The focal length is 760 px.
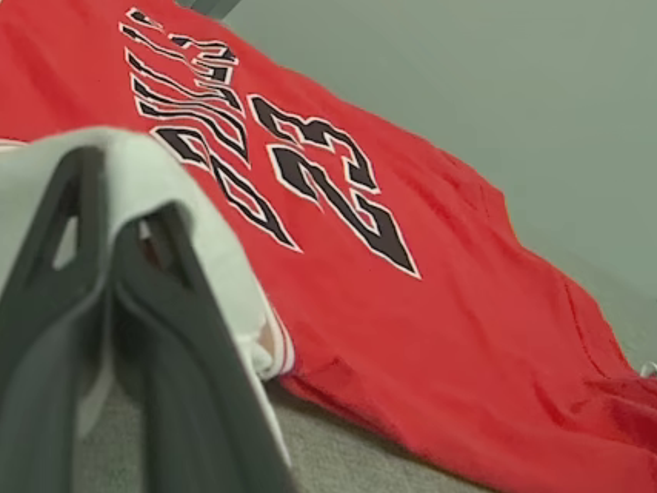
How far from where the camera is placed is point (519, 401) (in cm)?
33.2

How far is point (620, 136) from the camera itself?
96.5cm

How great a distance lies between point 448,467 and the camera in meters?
0.276

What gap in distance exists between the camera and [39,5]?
24.9cm

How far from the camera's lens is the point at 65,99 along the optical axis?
22.9cm

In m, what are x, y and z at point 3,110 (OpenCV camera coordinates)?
(-0.092, -0.038, 0.206)

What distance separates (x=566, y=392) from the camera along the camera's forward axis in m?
0.362

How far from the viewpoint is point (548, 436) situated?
325mm

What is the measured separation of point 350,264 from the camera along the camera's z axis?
1.020 feet

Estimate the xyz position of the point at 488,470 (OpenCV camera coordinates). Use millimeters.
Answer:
(48, 72, 286)

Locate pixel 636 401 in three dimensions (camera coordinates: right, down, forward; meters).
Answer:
(0.124, 0.064, 0.386)

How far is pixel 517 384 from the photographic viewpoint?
0.339 meters
